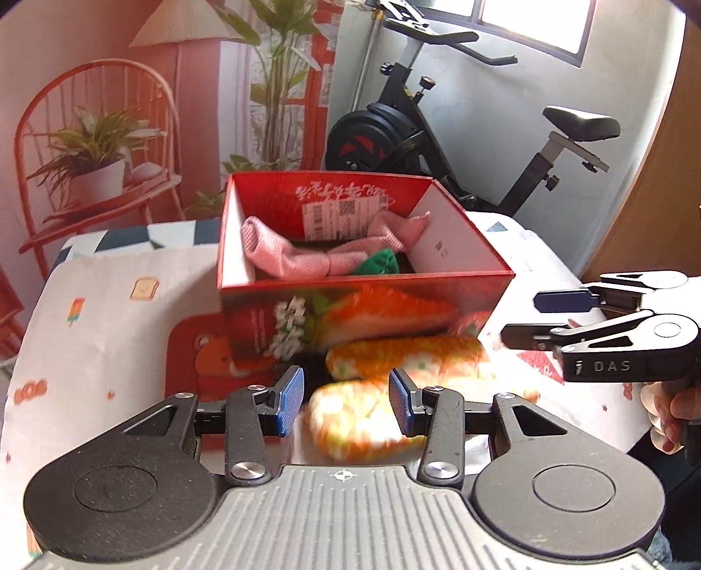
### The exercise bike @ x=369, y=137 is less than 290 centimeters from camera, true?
Yes.

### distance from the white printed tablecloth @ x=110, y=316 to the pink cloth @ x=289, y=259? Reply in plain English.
Measured in 3D, the distance from the white printed tablecloth @ x=110, y=316 to the pink cloth @ x=289, y=259 is 26.8 centimeters.

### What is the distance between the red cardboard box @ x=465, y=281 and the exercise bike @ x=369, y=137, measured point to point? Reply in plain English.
A string stretched from the red cardboard box @ x=465, y=281 to the exercise bike @ x=369, y=137 would measure 105.4 centimeters.

